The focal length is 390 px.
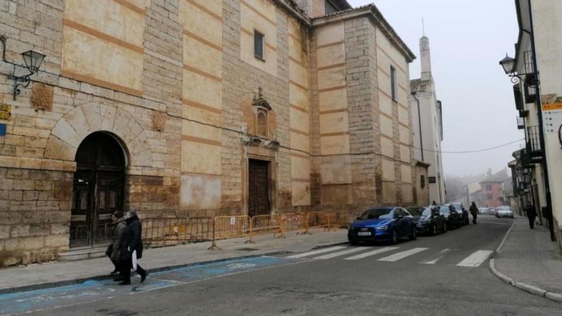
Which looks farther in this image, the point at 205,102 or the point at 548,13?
the point at 205,102

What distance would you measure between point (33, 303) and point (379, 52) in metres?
23.0

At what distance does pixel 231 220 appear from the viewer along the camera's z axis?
15562 millimetres

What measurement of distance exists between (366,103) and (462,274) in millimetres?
15295

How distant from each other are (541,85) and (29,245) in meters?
13.6

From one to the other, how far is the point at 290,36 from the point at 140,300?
738 inches

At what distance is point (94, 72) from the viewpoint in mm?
11656

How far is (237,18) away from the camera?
1814cm

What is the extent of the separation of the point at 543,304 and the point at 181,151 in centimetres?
1157

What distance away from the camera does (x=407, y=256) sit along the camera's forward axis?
36.3 ft

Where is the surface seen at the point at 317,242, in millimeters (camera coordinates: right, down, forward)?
(1359, 3176, 14789)

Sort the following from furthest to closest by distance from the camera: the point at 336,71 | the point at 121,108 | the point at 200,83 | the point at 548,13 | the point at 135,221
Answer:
the point at 336,71
the point at 200,83
the point at 121,108
the point at 548,13
the point at 135,221

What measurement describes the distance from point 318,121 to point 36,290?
18.3 m

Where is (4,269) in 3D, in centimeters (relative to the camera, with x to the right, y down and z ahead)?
(-617, 250, 877)

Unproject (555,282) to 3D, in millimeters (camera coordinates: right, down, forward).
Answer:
(4826, 2186, 6891)

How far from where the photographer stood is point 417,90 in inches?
1594

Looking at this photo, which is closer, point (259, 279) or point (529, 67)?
point (259, 279)

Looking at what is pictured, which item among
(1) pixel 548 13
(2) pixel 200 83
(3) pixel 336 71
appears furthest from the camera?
(3) pixel 336 71

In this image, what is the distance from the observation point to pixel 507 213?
45094 mm

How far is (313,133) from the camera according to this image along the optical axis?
2352 centimetres

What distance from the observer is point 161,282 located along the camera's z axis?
7.82m

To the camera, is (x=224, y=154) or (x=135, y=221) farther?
(x=224, y=154)

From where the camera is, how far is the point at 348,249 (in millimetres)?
13062
